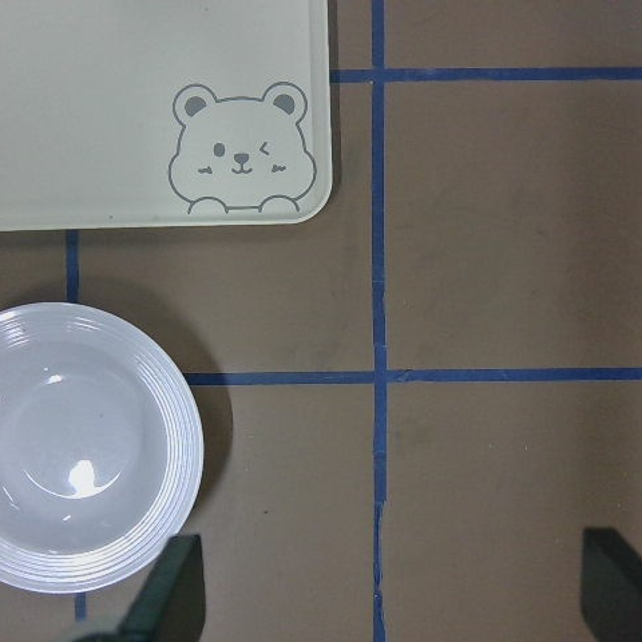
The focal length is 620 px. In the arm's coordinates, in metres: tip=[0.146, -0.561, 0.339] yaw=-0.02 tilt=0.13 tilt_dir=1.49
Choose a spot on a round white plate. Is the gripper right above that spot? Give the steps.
Round white plate: pixel (59, 434)
Going straight down, the gripper lands at: (356, 401)
Gap right in the picture: about -0.237 m
Gap up in the picture: about -0.021 m
Picture right, in the arm's axes = (cos(yaw), sin(yaw)) = (cos(-0.02), sin(-0.02)) = (1.000, -0.020)
Picture up, in the arm's axes = (-sin(yaw), cos(yaw)) = (0.020, 1.000)
Move = gap right * picture right + gap up * picture up = -0.237 * (1.000, -0.020) + (-0.021) * (0.020, 1.000) = (-0.237, -0.016) m
Target = tip + move = (0.146, -0.561) + (-0.237, -0.016) = (-0.091, -0.577) m
Distance to move = sqrt((-0.237)^2 + (-0.016)^2) = 0.238 m
Lined up (within 0.02 m)? 0.238 >= 0.02, so no
